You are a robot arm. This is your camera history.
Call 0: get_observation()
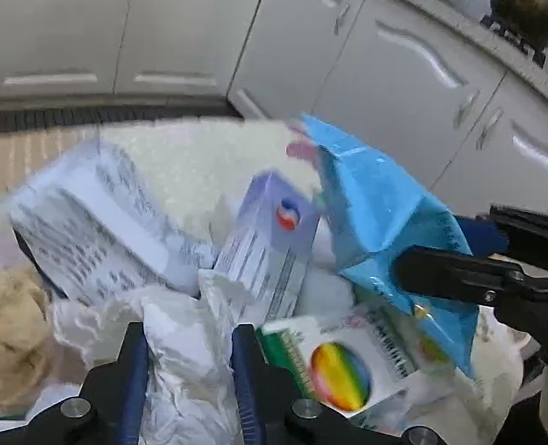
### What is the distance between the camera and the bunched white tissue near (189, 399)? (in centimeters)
About 10.4 centimeters.

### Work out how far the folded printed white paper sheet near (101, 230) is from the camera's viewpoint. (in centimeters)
Close to 17.2 centimeters.

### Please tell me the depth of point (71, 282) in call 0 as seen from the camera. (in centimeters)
Roughly 17.5 centimeters from the viewpoint.

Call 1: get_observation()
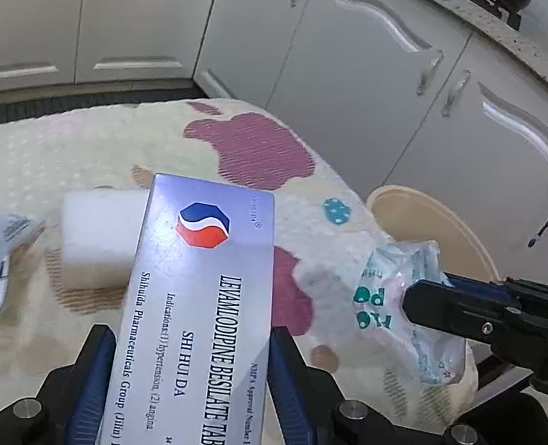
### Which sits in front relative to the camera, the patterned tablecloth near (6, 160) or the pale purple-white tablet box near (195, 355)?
Should be the pale purple-white tablet box.

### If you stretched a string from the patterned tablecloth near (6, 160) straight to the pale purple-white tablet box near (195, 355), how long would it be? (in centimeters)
About 25.3 centimeters apart.

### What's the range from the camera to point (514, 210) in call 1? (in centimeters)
Around 62.6 centimeters.

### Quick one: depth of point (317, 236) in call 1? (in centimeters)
The depth is 32.3 centimeters.

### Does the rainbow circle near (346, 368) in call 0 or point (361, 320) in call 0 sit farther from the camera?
Probably point (361, 320) in call 0.

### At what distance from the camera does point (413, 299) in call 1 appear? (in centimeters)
Roughly 15.7 centimeters.

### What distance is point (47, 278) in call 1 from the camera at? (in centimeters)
It's roughly 20.3 centimeters from the lens.

